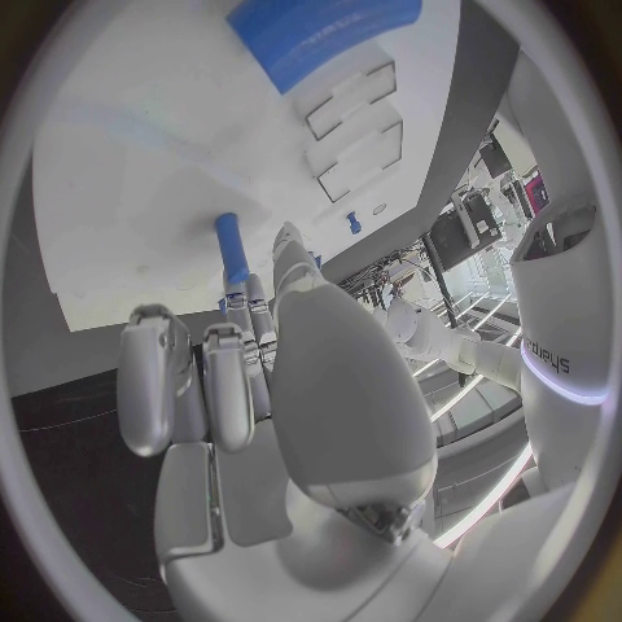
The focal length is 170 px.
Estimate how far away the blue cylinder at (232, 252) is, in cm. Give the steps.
Actual size ≈ 4.3 cm
Opposite edges: (224, 214), (239, 282)
Apparent size = √((239 − 224)² + (282 − 214)²) = 70 px
Depth = focal length × actual size ÷ apparent size = 170 × 4.3 ÷ 70 = 10.4 cm
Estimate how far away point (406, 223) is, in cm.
35.7
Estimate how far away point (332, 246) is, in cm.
27.9
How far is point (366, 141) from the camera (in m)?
0.093
